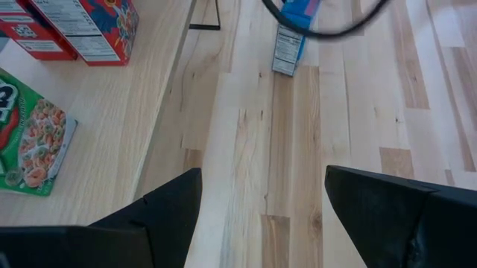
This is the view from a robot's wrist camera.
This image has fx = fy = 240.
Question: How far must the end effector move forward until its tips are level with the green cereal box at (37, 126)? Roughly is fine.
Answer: approximately 3 inches

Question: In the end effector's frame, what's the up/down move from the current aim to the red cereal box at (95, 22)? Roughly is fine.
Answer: up 3 inches

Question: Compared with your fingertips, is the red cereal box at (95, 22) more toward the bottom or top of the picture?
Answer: top

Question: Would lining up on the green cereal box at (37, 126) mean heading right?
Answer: no

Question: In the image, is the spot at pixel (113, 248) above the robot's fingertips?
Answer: no

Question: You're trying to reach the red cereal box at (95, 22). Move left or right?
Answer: left

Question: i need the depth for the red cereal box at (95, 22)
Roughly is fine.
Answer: approximately 8 inches

